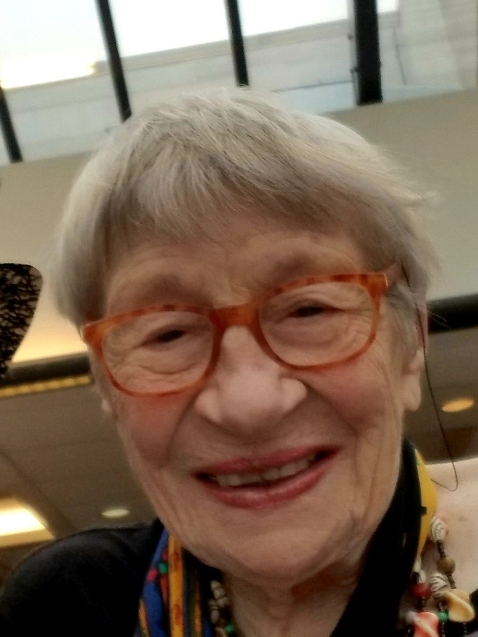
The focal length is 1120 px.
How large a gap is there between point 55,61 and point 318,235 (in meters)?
5.44

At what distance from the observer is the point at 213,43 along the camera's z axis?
608 cm

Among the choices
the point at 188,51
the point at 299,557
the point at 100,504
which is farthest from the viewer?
the point at 100,504

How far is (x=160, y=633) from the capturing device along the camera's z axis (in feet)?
3.25

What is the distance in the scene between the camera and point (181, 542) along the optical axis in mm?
976

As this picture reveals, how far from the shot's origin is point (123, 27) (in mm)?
5990

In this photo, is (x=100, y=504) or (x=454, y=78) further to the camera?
(x=100, y=504)

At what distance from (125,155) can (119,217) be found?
0.21 feet

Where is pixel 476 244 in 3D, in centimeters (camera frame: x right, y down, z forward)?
(122, -39, 584)

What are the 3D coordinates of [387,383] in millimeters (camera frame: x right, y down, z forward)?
(125, 54, 959)

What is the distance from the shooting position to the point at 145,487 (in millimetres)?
971

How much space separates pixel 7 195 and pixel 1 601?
5.13 m

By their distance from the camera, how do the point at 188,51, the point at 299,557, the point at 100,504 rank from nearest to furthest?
1. the point at 299,557
2. the point at 188,51
3. the point at 100,504

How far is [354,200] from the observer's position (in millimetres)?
957

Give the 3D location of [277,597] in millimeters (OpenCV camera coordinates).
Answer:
(32, 240, 979)

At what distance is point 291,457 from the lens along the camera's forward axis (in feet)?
2.98

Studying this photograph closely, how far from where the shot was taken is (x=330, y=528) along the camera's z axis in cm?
91

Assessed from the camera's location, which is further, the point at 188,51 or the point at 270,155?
the point at 188,51

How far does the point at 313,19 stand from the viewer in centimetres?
605

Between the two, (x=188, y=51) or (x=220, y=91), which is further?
(x=188, y=51)

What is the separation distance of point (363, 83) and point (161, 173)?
5465 mm

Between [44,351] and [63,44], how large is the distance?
1.75 meters

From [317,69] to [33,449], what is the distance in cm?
272
